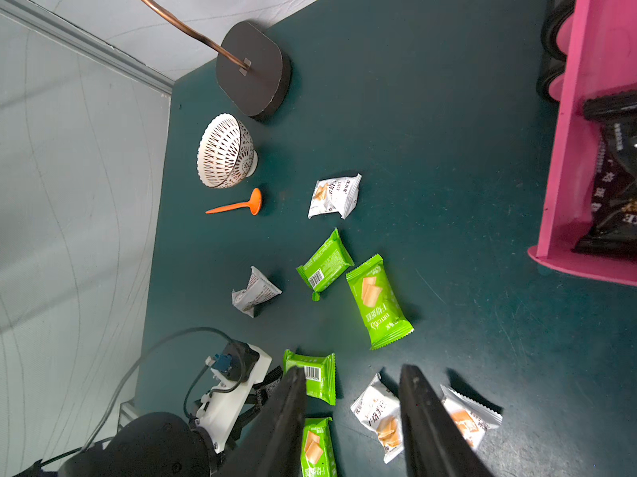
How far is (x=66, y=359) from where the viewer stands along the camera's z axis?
0.626m

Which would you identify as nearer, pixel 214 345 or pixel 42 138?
pixel 214 345

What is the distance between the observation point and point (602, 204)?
0.443ft

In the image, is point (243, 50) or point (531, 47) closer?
point (531, 47)

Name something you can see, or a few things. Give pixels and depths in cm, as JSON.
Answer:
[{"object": "pink drawer", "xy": [571, 124], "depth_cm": 12.5}]

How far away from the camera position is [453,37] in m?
0.294

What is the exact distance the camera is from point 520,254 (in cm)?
23.2

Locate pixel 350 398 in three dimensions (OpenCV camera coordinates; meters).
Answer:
(0.040, 0.177, 0.318)

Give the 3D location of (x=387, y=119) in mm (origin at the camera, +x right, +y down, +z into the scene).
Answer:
(90, -143, 334)

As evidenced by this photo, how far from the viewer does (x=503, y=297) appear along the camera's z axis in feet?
0.775

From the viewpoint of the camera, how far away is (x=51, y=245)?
0.589 metres

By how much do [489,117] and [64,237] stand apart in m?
0.779

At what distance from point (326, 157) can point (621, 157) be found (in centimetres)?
30.8

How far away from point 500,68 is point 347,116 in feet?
0.612

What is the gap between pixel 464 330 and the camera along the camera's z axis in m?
0.253

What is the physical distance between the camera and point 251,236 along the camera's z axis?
0.463 m

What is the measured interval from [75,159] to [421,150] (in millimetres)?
686

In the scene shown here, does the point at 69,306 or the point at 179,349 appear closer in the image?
the point at 179,349
